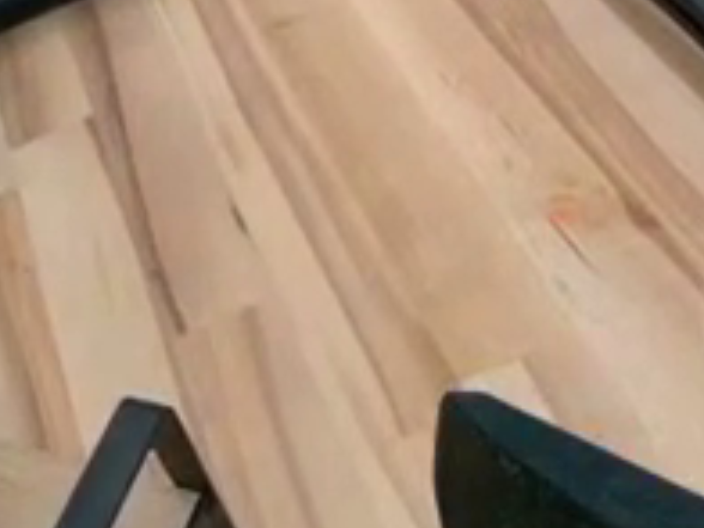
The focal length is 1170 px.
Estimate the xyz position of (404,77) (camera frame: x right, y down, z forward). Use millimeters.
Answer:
(21, -85, 545)

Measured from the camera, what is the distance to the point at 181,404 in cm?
44.6

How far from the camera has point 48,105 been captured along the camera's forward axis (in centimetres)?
58.3

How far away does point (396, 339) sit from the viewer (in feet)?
1.479

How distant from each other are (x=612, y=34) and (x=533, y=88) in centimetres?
4.4

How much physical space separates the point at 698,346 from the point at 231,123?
22.6cm

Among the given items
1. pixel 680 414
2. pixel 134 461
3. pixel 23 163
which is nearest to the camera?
pixel 134 461

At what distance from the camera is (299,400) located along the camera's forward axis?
1.442ft

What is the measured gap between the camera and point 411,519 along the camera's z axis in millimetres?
401

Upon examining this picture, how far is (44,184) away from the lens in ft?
1.784

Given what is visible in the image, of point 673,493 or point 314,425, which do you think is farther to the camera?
point 314,425

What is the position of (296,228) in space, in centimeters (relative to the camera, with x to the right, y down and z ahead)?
(-2.5, -1.5, 49.5)

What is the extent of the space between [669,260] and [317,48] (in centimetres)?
19.9

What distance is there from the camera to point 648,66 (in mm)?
520

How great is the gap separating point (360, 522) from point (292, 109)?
21.4 centimetres

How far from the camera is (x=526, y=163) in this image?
0.498 metres

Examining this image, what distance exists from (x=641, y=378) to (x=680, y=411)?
17mm

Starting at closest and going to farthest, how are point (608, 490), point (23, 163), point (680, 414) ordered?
point (608, 490) → point (680, 414) → point (23, 163)

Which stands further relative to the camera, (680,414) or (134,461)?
(680,414)

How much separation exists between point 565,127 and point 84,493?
339mm

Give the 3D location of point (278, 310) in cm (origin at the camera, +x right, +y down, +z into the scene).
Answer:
(-3.1, 1.8, 47.0)

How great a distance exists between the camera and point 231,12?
602 millimetres
